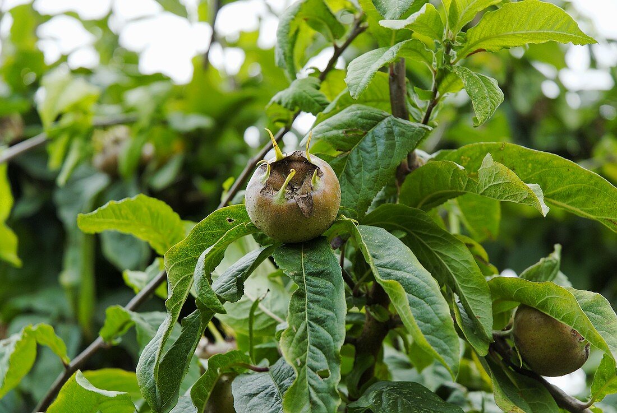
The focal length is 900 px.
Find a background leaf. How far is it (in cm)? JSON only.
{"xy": [137, 221], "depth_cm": 50.4}
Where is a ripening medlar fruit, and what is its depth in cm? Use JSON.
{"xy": [292, 196], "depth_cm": 39.6}
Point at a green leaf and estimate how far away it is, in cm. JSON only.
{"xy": [411, 293], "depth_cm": 38.5}
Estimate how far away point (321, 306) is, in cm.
39.0
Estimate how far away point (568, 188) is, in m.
0.434
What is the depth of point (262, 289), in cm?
50.9
